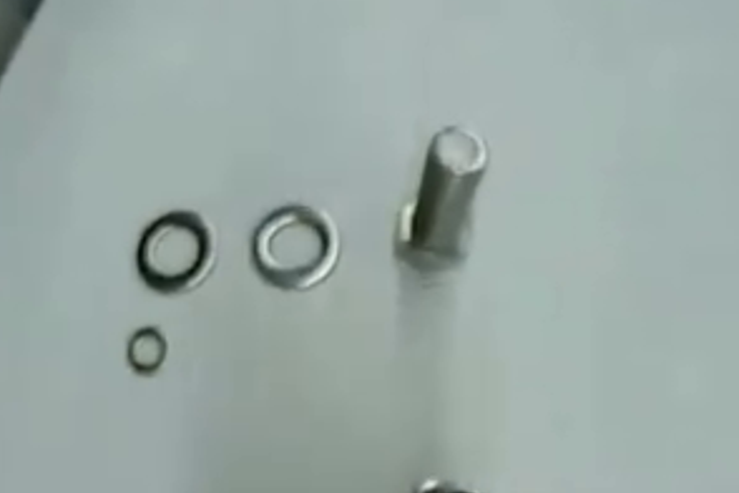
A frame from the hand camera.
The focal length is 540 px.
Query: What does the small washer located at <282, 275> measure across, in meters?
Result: Approx. 0.035 meters.
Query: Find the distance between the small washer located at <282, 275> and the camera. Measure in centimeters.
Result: Approx. 20.4 centimeters.
